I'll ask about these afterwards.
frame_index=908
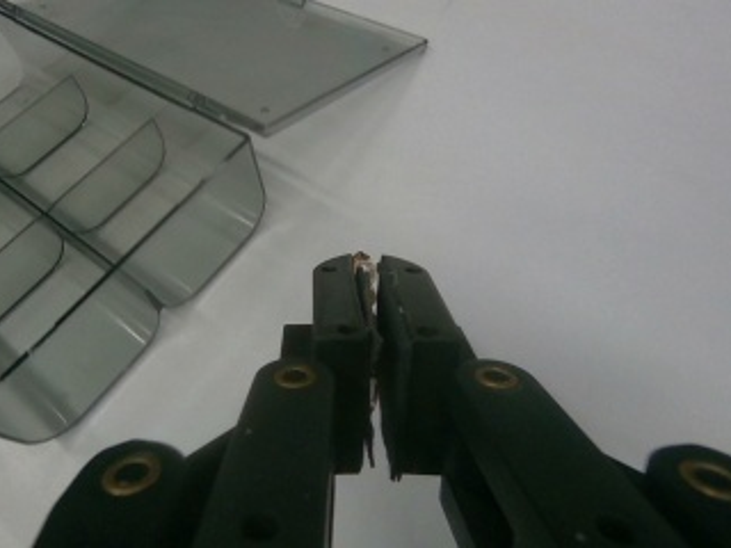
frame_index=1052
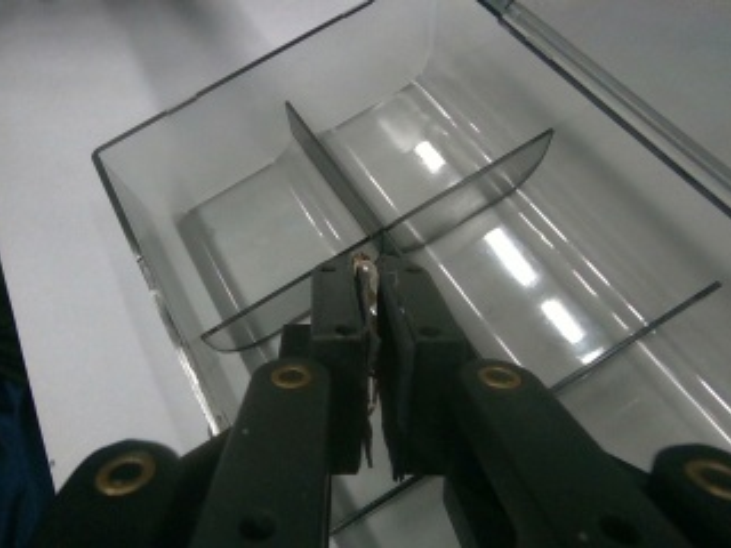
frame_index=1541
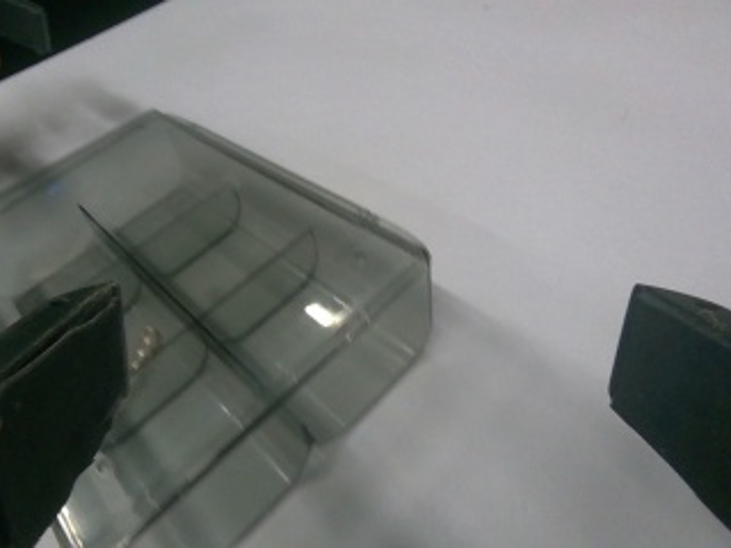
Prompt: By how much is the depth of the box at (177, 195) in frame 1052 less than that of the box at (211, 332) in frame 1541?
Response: 0.035 meters

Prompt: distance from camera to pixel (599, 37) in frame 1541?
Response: 0.320 meters

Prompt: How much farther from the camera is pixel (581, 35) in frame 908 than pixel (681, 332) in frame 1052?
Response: 0.106 meters

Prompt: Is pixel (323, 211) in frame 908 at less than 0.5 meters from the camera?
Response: Yep

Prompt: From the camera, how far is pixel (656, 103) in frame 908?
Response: 0.230 meters

